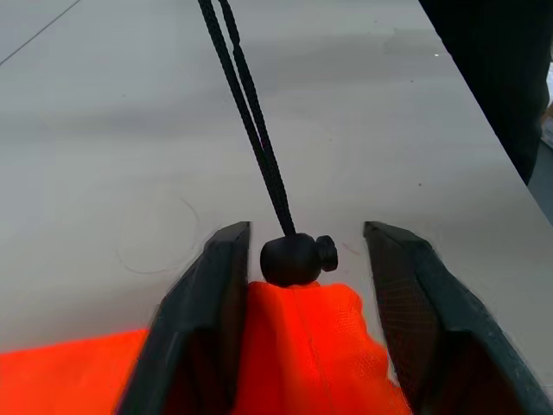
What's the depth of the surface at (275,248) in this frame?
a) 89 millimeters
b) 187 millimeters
a
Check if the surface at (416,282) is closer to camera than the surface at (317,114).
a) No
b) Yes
b
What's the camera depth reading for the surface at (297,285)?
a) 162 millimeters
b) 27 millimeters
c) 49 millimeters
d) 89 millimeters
d
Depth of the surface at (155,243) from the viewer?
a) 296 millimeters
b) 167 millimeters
b
